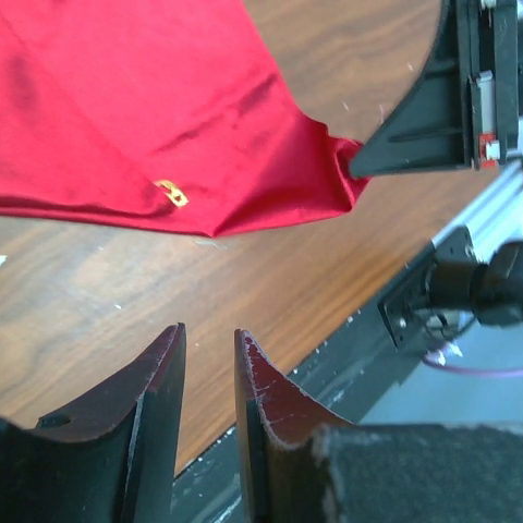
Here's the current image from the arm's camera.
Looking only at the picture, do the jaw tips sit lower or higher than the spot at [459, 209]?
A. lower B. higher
A. lower
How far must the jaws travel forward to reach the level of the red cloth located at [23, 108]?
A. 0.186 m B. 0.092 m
A. 0.186 m
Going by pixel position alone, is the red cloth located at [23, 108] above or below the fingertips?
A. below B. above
B. above
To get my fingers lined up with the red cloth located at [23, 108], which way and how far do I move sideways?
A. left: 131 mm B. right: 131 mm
A. left: 131 mm
